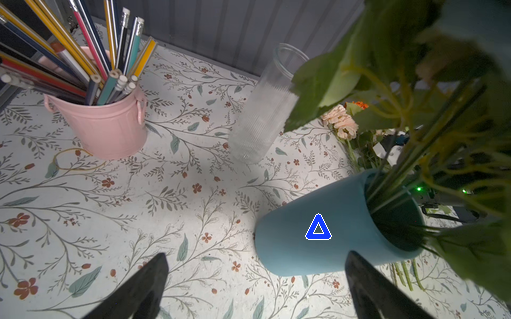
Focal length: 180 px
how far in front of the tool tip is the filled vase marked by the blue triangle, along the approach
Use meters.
Approximately 0.069 m.
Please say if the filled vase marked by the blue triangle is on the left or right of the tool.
Right.
